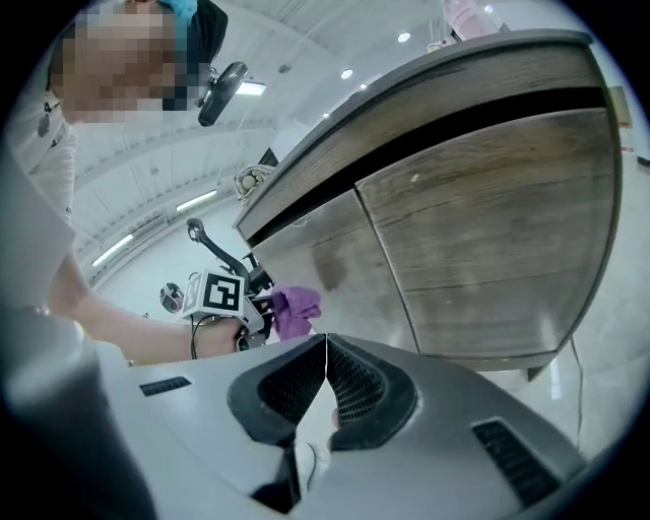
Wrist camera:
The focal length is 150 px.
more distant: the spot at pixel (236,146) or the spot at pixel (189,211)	spot at pixel (189,211)
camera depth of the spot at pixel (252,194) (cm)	31
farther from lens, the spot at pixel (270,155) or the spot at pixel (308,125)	spot at pixel (270,155)
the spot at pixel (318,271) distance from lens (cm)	35
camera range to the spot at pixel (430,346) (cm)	30
